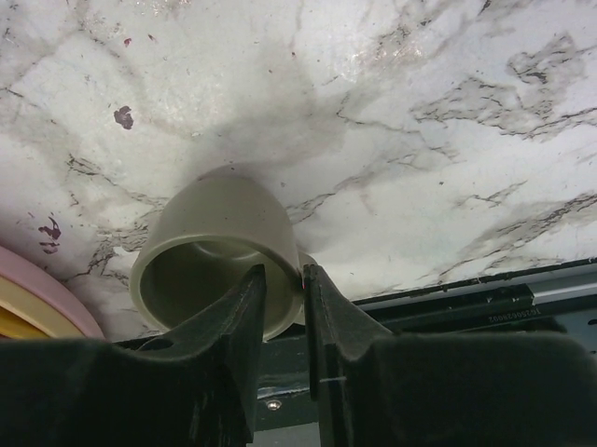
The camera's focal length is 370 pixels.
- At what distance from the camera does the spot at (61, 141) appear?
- 15.5 centimetres from the camera.
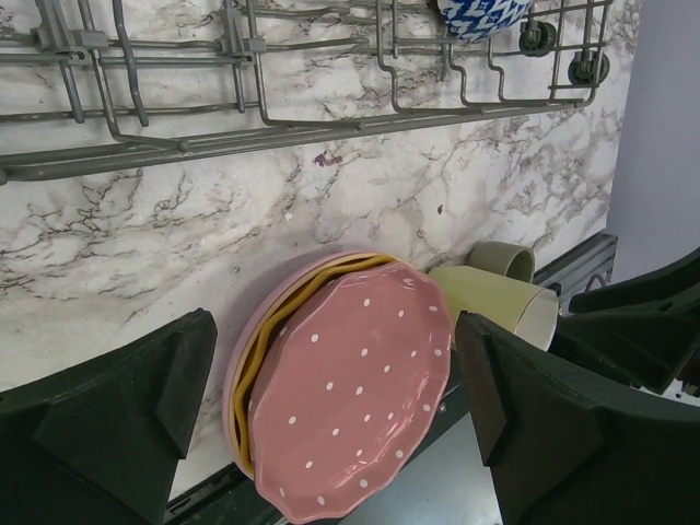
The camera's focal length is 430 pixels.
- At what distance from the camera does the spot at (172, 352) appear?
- 11.6 centimetres from the camera.
